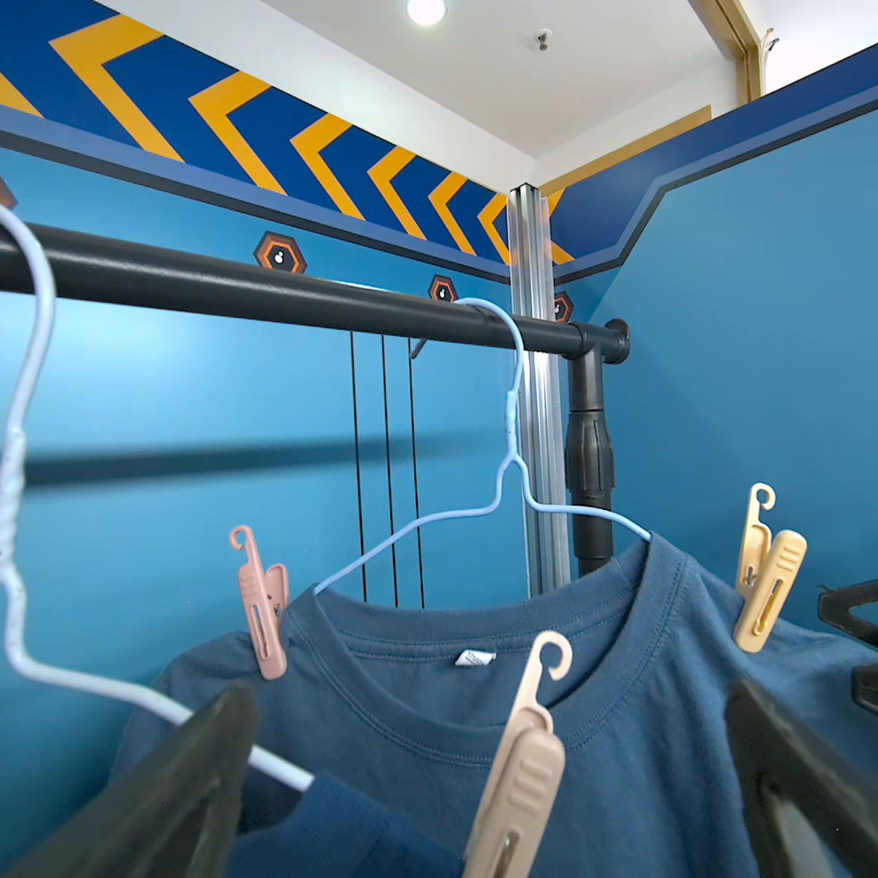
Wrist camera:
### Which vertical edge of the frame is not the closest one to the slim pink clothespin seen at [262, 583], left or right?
Right.

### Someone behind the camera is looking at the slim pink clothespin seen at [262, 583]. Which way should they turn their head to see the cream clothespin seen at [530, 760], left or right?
Right.

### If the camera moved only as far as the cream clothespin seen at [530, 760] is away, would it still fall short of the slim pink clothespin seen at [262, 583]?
Yes.

